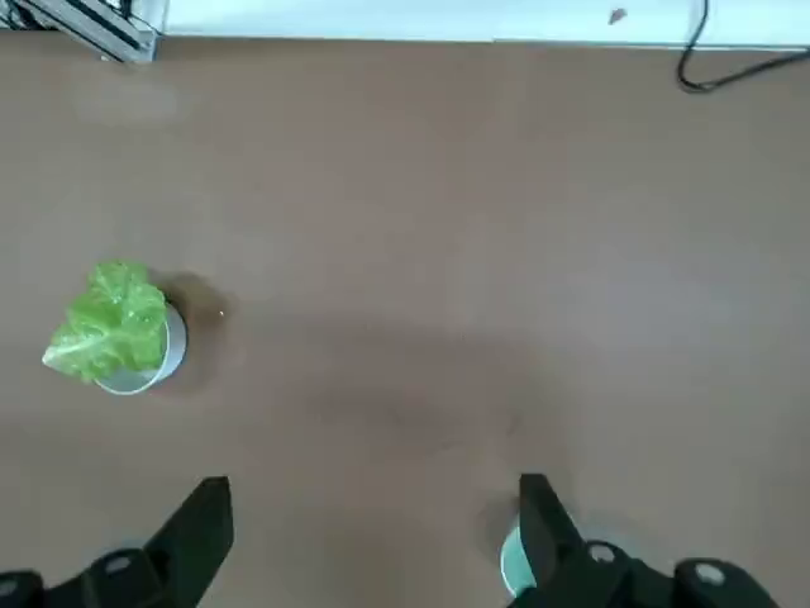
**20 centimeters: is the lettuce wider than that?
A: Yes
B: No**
B

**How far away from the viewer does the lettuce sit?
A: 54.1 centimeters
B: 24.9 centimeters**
A

